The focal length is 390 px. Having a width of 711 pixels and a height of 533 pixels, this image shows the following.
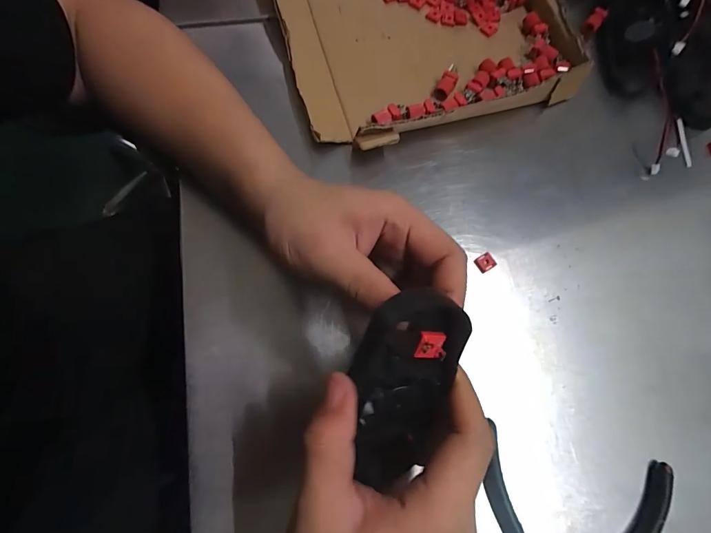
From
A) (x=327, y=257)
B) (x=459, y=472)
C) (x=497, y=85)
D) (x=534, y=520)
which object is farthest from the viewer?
(x=497, y=85)

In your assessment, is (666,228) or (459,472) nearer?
(459,472)

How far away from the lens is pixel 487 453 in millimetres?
171

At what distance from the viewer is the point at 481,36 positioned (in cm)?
39.1

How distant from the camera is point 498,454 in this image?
0.864 ft

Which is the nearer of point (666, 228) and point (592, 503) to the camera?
point (592, 503)

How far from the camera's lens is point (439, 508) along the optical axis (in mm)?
160

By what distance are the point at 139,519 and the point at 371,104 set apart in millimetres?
471

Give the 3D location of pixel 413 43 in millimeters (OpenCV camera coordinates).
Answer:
(57, -218, 384)

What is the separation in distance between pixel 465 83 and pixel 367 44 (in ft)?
0.34

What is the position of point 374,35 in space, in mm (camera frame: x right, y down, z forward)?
(18, -225, 384)

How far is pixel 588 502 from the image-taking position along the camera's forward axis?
265 millimetres

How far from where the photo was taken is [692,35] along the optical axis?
0.36 metres

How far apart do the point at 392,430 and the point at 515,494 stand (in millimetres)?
120

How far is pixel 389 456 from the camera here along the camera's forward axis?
210mm

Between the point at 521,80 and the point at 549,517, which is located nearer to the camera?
the point at 549,517

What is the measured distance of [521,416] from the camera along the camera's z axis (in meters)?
0.28

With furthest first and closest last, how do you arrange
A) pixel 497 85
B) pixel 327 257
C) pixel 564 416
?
pixel 497 85, pixel 564 416, pixel 327 257

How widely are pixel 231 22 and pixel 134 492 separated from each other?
486 mm

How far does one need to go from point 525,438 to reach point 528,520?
0.05 meters

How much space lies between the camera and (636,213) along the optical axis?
1.299 feet

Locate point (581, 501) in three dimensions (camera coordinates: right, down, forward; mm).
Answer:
(151, 158, 265)

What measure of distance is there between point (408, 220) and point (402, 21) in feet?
0.93
